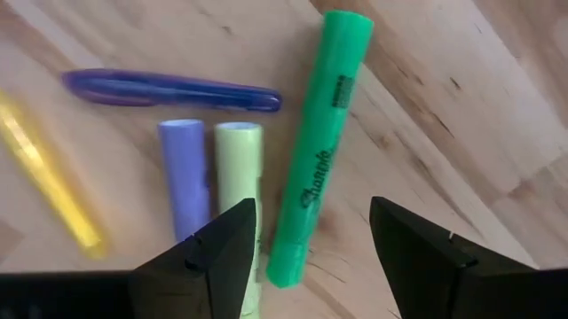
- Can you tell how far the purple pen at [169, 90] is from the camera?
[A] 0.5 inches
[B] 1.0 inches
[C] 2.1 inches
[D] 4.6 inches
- D
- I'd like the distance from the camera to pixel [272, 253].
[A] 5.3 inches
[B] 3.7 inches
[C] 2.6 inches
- A
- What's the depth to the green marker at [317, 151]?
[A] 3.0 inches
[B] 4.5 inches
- B
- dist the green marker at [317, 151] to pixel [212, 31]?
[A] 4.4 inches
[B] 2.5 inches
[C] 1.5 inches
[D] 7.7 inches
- B
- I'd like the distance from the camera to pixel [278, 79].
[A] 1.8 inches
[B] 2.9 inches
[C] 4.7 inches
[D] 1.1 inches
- C
